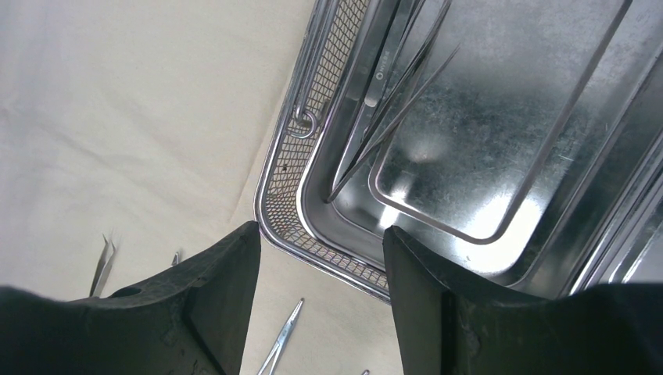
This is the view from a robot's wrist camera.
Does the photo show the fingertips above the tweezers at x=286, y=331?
Yes.
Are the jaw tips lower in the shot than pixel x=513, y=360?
No.
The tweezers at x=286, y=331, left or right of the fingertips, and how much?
Best guess: 3.1cm to the left.
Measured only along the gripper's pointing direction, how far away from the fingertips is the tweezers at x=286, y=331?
Approximately 0.9cm.
